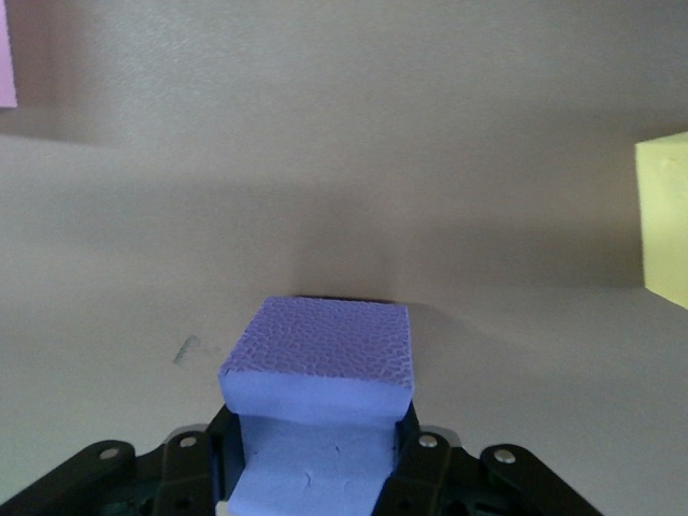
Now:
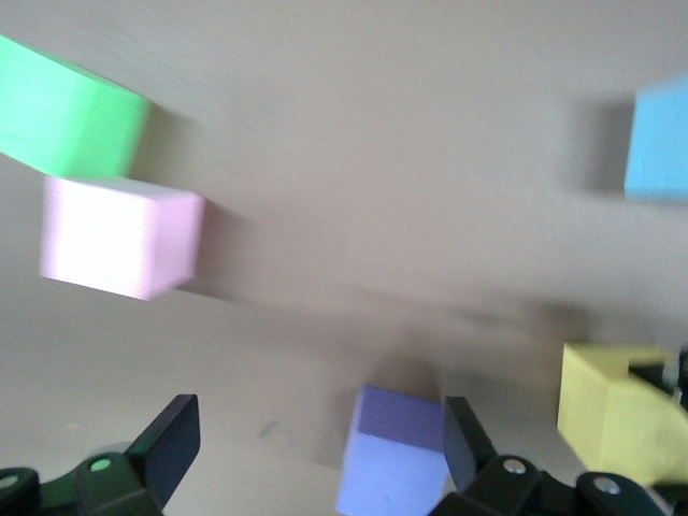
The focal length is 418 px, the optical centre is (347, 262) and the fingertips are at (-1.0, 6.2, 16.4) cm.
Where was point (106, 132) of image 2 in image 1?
out of view
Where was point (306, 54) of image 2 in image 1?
out of view
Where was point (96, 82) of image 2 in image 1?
out of view
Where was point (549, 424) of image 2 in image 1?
[629, 291]
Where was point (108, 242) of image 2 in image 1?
out of view
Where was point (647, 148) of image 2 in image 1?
out of view
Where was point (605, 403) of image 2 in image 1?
out of view
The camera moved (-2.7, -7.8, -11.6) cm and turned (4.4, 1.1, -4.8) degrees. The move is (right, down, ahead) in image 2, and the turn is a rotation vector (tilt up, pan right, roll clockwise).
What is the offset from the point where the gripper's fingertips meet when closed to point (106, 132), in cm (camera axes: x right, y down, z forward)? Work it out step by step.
In image 1: out of view, so can't triangulate
Estimated depth ≈ 26.1 cm
Right of the camera ≈ -15.2 cm
Down from the camera ≈ -8.2 cm
Offset = (right, down, depth) − fingertips = (-15.2, -8.2, 26.1) − (-1.0, 6.2, 16.4) = (-14.2, -14.4, 9.7) cm
Between the fingers? no
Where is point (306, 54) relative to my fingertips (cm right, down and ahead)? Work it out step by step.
In image 1: out of view, so can't triangulate
Estimated depth ≈ 26.4 cm
Right of the camera ≈ -2.6 cm
Down from the camera ≈ -13.3 cm
Offset = (right, down, depth) − fingertips = (-2.6, -13.3, 26.4) − (-1.0, 6.2, 16.4) = (-1.6, -19.5, 10.0) cm
Between the fingers? no
